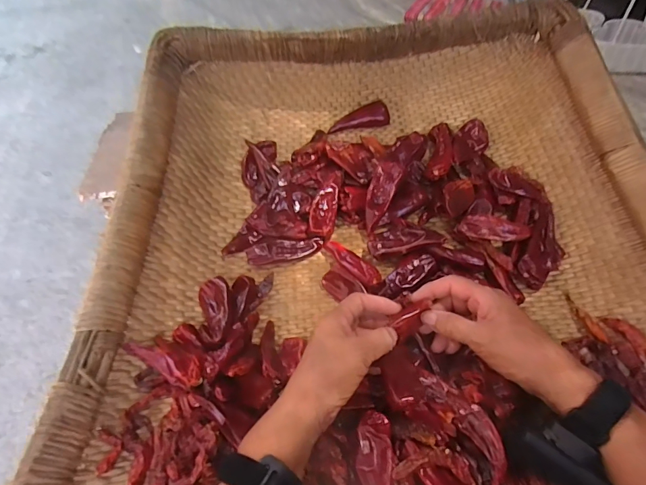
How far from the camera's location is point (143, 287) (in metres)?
0.438

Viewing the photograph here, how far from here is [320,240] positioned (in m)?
0.506

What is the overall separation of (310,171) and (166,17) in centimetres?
222.0

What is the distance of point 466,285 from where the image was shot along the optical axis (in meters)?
0.380

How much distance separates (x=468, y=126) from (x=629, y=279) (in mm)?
269

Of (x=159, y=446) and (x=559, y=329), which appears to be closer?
(x=159, y=446)

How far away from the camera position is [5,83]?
1.838m

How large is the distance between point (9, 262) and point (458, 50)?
124.7 centimetres

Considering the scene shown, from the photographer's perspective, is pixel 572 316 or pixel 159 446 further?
pixel 572 316

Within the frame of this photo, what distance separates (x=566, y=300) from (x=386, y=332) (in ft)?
0.757

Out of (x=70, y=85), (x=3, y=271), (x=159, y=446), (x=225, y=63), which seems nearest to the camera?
(x=159, y=446)

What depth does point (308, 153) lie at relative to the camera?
1.797 ft

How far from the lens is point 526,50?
566 millimetres

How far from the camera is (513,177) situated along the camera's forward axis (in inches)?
20.03

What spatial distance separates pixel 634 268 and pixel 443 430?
0.271 meters

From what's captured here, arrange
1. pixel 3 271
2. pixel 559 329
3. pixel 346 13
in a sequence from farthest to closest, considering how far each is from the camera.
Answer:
pixel 346 13, pixel 3 271, pixel 559 329

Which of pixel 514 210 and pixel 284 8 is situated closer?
pixel 514 210

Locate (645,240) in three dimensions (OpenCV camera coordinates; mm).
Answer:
(329, -2, 417)

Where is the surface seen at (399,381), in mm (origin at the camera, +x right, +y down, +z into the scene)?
(65, 119, 348)

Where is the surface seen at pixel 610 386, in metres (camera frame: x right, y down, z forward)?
(0.218, 0.109, 0.309)

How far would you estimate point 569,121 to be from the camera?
0.503 metres

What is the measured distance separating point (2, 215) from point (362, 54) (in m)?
1.274

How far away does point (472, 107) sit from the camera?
1.969 ft
